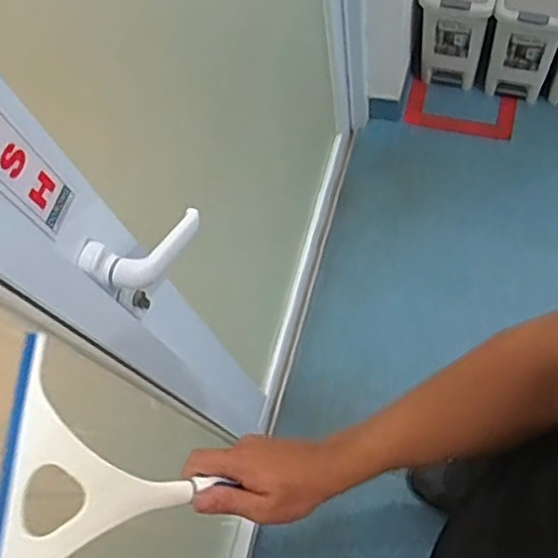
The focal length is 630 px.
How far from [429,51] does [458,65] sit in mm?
93

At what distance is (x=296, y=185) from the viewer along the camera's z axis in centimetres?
189.9

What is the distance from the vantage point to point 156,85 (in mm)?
1588

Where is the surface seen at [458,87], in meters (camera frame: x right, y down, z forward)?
(0.483, -0.517, 1.619)

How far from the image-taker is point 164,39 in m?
1.468

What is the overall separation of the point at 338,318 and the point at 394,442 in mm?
1007

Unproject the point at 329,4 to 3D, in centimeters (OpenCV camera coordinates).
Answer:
(10.8, -59.0, 131.2)

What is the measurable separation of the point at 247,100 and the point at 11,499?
1.259m

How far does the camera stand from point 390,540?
4.457 ft

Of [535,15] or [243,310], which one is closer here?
[535,15]

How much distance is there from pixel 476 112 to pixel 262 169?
615mm

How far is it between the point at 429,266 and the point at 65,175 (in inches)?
46.71

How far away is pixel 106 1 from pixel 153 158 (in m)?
0.453

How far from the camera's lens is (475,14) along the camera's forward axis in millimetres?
1420

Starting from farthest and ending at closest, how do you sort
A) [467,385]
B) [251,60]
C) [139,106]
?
1. [139,106]
2. [251,60]
3. [467,385]

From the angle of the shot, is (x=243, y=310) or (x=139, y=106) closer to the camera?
(x=139, y=106)

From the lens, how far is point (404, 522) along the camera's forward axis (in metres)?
1.357

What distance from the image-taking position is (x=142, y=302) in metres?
0.680

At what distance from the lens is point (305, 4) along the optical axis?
132.1 centimetres

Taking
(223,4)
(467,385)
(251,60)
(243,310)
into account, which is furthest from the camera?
(243,310)

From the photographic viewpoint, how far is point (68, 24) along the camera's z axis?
1465 mm

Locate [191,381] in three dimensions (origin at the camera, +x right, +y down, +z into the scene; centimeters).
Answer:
(-10.1, 12.1, 78.4)

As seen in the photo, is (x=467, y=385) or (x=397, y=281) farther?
(x=397, y=281)
